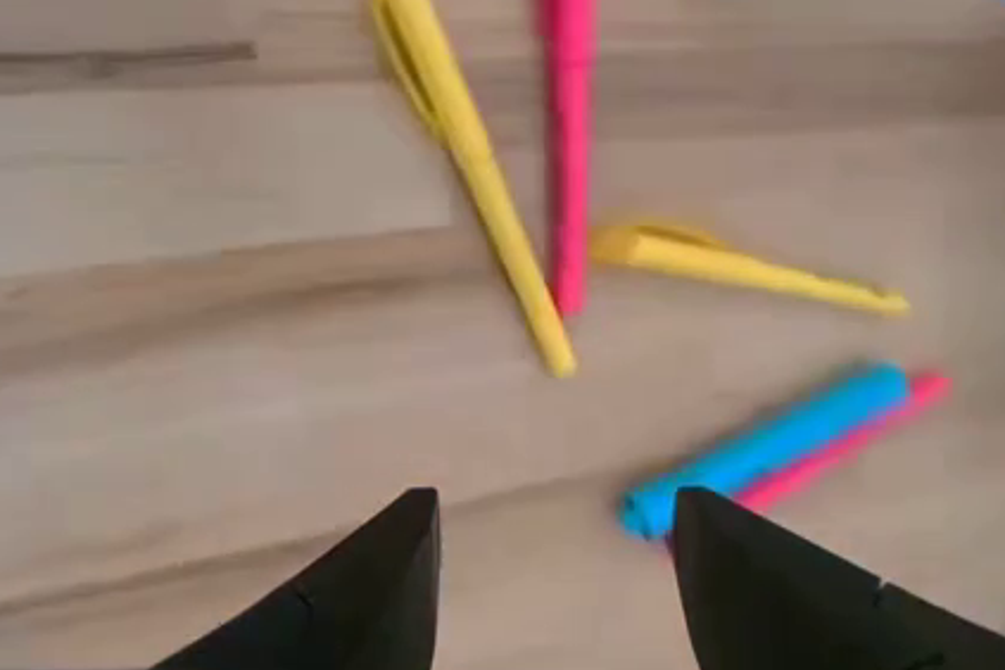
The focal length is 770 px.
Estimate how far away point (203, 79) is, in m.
0.20
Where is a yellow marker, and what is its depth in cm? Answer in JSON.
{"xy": [409, 29], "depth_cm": 20.8}
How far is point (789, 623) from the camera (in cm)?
7.4
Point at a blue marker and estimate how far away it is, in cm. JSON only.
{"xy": [870, 395], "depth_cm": 28.8}
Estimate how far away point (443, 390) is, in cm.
24.9
